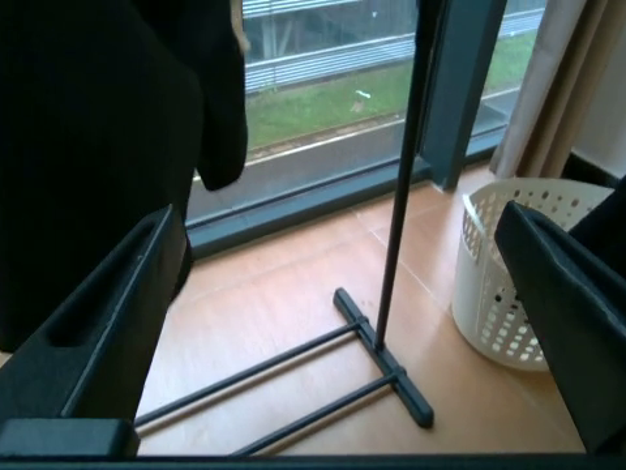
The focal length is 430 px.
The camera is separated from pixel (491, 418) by 93.7 centimetres.
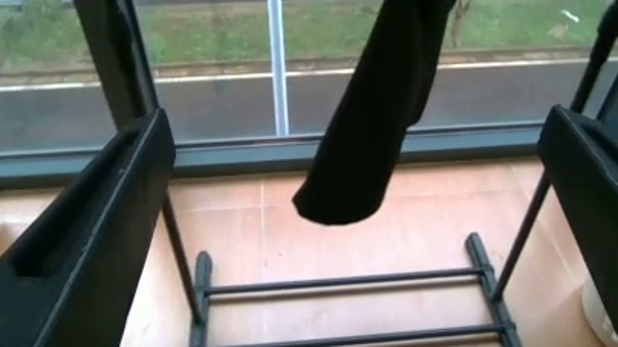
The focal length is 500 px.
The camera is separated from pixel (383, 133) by 59.5 centimetres.
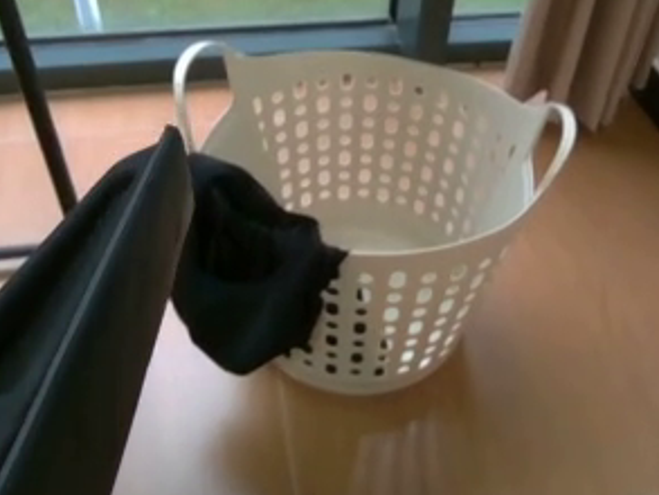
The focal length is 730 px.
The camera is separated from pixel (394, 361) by 89.5 centimetres.
